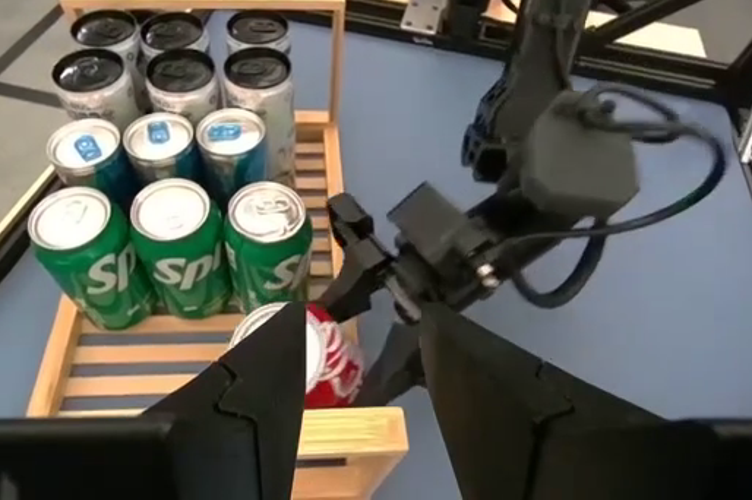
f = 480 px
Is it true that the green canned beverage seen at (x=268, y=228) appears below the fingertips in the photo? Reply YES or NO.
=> NO.
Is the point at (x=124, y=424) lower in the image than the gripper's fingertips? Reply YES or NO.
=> YES.
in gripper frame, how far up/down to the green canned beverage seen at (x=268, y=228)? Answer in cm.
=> Down by 4.8 centimeters.
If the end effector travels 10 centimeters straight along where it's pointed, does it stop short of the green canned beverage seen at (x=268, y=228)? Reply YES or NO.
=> YES.
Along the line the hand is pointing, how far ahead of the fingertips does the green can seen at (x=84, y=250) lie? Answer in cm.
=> 20.1 centimeters.
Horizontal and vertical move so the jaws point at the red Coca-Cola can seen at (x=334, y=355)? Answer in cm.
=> Left by 0.2 centimeters, down by 10.6 centimeters.
